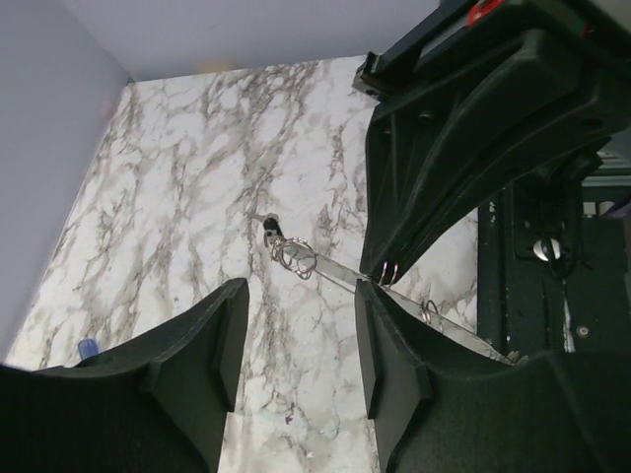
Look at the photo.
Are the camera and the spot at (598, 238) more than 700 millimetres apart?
Nope
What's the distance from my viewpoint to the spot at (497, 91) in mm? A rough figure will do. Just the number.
124
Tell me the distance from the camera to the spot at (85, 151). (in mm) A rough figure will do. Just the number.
756
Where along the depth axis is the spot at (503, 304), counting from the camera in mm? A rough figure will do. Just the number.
451
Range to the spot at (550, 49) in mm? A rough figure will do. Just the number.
113
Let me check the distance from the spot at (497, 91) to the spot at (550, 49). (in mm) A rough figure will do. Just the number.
17
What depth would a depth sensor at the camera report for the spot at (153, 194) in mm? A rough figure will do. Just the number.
675
